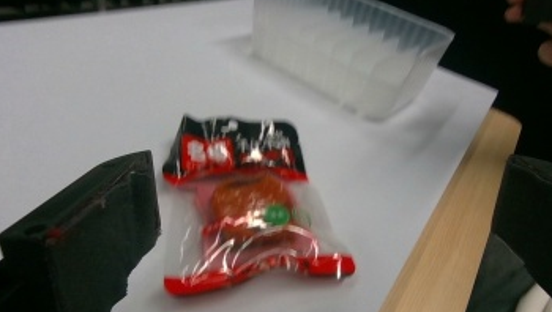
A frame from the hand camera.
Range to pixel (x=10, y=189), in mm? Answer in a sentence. Pixel (x=10, y=189) appears at a camera distance of 234 mm.
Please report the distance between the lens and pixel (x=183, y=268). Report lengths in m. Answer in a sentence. The distance between the lens and pixel (x=183, y=268) is 0.211 m.
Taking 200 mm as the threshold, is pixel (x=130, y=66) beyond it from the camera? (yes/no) yes
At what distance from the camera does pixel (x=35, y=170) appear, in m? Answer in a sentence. The distance between the lens and pixel (x=35, y=170) is 0.250 m.
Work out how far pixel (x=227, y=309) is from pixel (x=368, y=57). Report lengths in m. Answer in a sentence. A straight line from pixel (x=227, y=309) to pixel (x=368, y=57) would be 0.311 m long.
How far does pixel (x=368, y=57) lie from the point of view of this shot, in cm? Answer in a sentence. Pixel (x=368, y=57) is at a depth of 39.0 cm.
